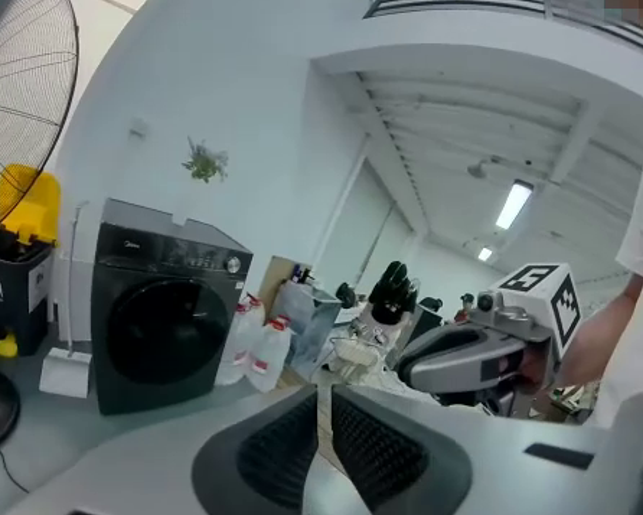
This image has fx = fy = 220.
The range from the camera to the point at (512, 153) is 1.60 metres.
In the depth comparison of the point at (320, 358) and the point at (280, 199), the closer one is the point at (280, 199).
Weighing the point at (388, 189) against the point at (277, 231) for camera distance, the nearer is the point at (277, 231).
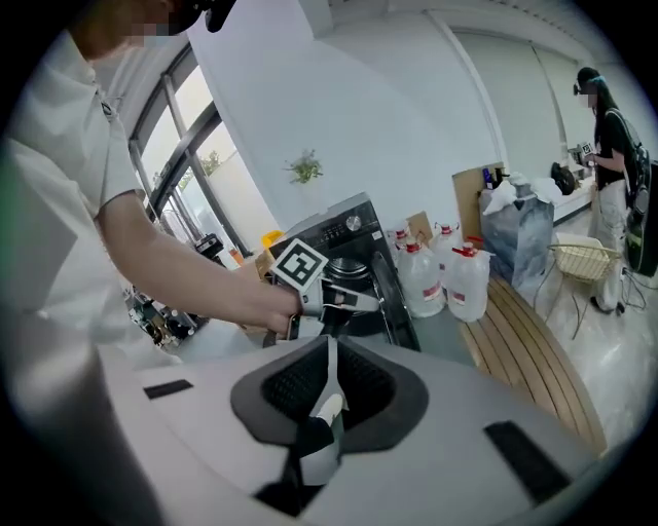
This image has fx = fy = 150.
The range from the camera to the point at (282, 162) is 1.22 metres.
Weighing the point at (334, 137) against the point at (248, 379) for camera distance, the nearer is the point at (248, 379).
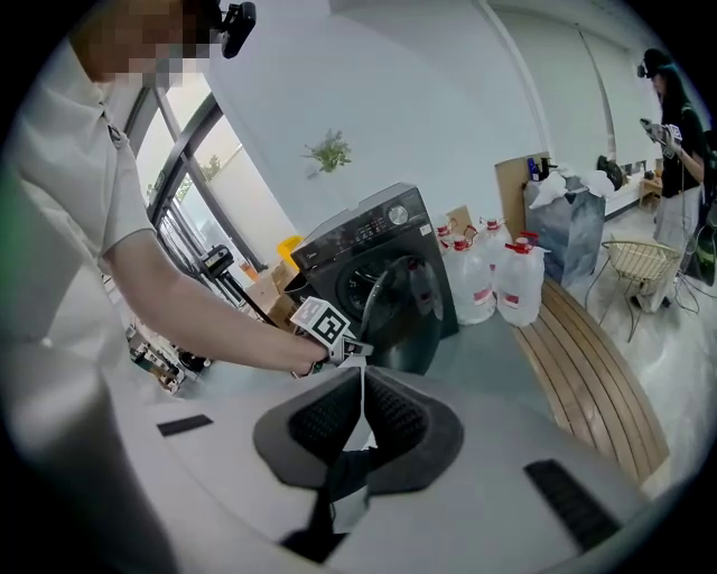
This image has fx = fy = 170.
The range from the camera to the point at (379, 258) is 0.66 metres.
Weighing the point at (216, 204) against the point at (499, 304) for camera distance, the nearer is the point at (499, 304).
